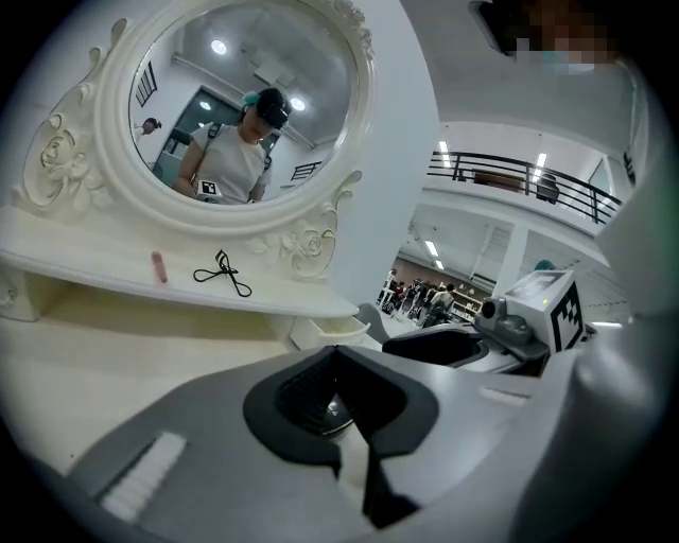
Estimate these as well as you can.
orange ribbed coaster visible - N
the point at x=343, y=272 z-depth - 53.7 centimeters
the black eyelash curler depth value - 22.4 centimeters
